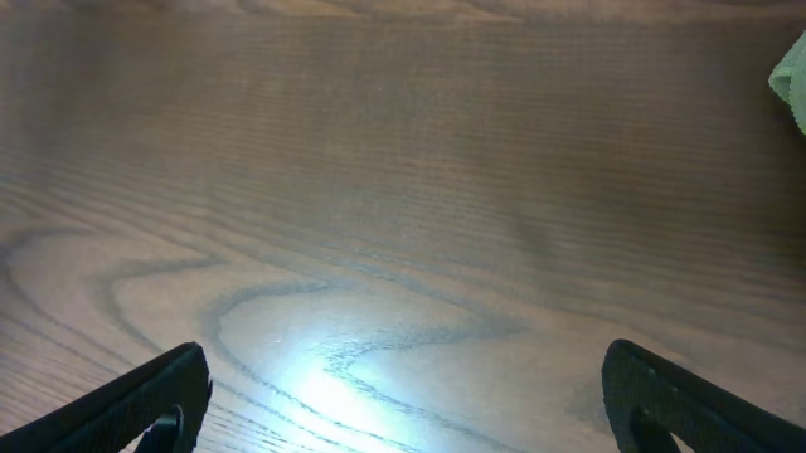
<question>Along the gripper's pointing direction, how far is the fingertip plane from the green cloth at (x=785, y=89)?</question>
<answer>0.144 m.</answer>
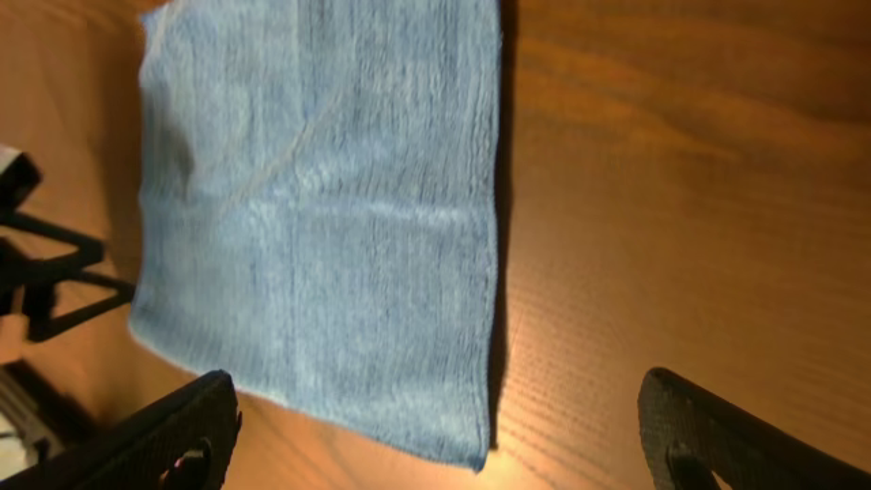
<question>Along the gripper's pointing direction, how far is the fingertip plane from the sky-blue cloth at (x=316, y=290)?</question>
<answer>0.177 m.</answer>
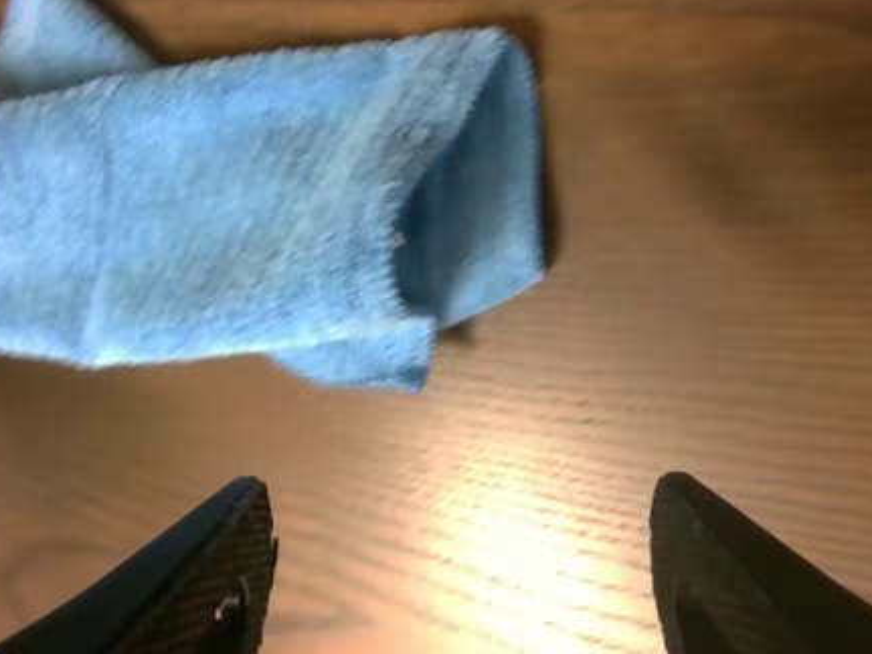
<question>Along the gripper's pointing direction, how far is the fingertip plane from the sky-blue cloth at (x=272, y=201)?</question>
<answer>0.135 m.</answer>
